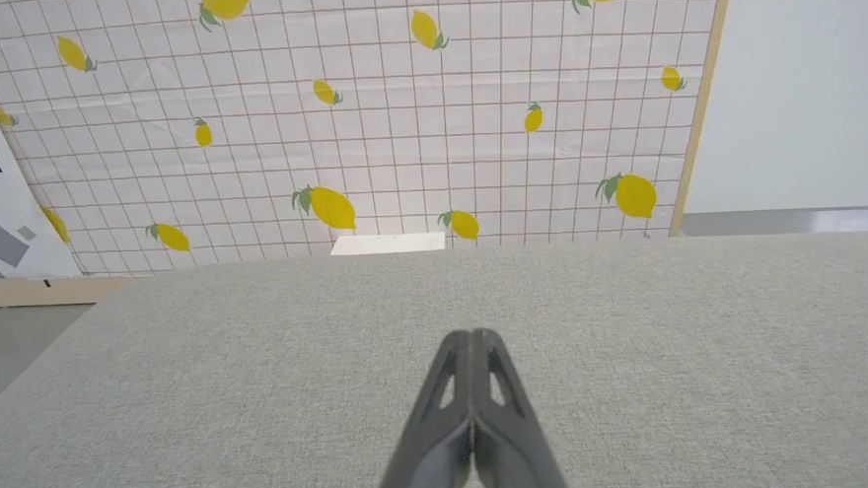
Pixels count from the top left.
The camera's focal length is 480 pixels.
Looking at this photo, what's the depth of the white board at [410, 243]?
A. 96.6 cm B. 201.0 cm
A

